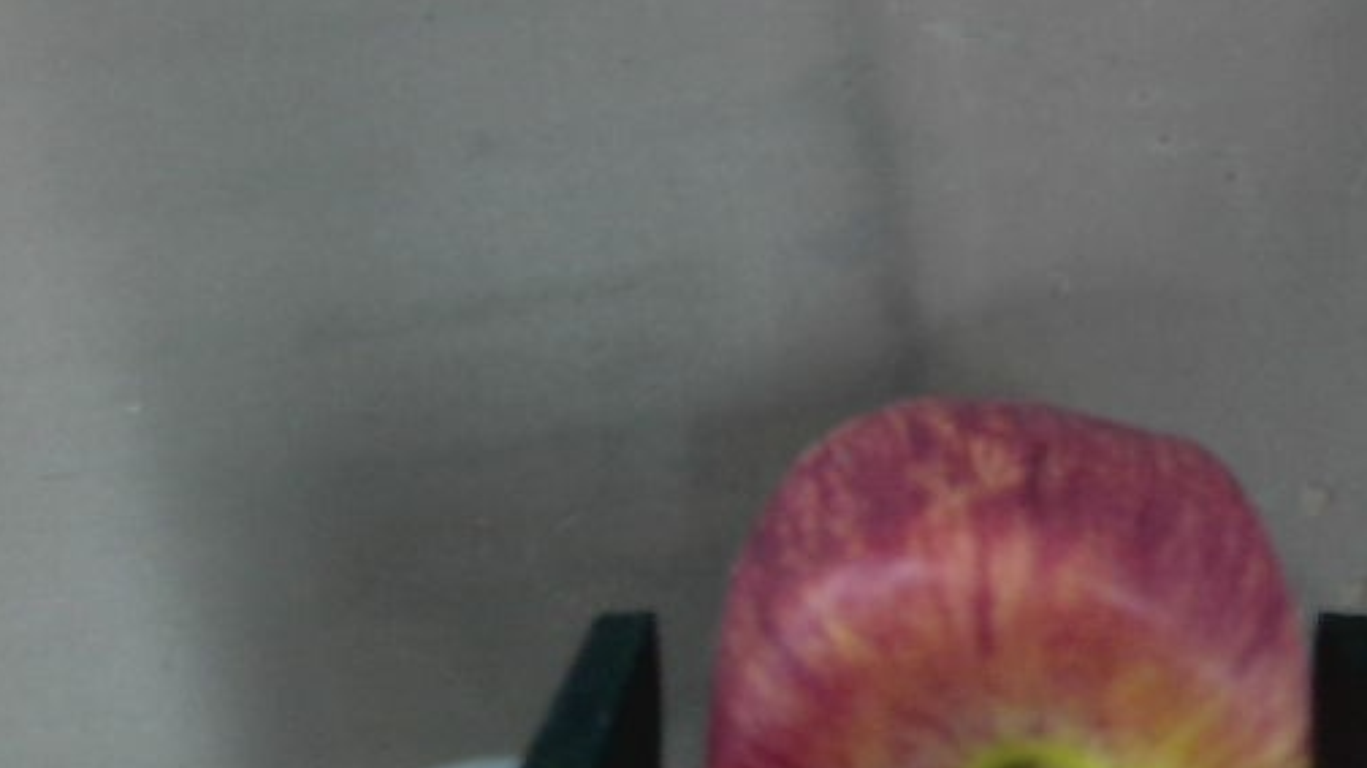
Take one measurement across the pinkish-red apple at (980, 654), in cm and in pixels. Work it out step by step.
Actual span ≈ 5.4 cm
Endpoints: (720, 654), (1303, 654)
Apparent span = 1303 - 720 = 583 px
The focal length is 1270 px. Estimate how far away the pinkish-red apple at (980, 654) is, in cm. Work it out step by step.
Distance from the camera = focal length * actual span / apparent span = 1270 * 5.4 / 583 = 11.8 cm
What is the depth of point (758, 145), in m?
0.16
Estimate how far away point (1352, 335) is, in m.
0.17
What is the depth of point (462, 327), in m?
0.17
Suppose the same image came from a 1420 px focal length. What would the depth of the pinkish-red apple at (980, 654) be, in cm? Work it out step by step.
Distance from the camera = focal length * actual span / apparent span = 1420 * 5.4 / 583 = 13.2 cm
